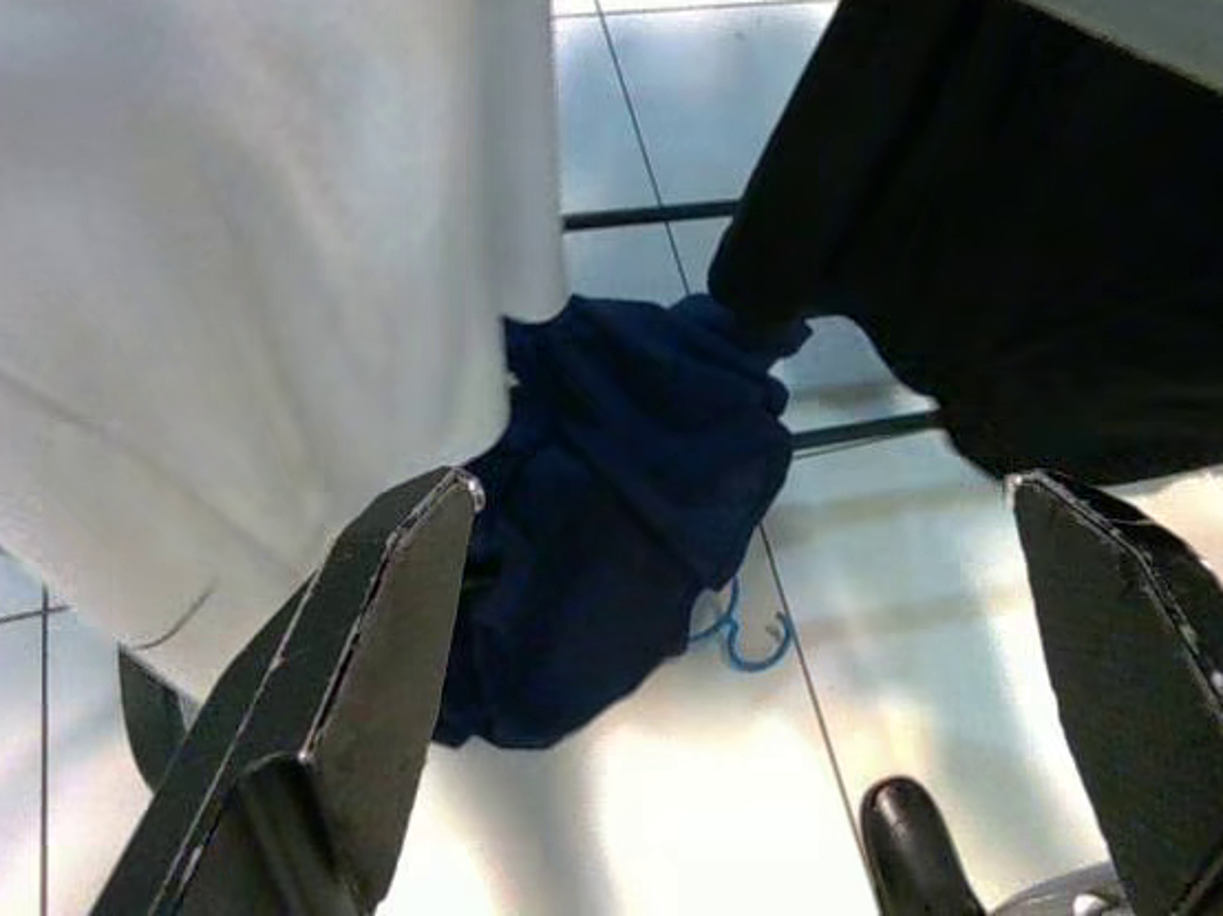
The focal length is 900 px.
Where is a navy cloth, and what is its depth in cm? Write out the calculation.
Position in the image: (623, 499)
Opposite edges: (592, 718), (653, 303)
Span in the image = √((653 − 592)² + (718 − 303)²) = 419 px
Physical span ≈ 32.7 cm
Depth = focal length × physical span ÷ span in the image = 900 × 32.7 ÷ 419 = 70.2 cm
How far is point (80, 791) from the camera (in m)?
0.610
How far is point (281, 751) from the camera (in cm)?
6.5
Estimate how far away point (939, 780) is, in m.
0.725
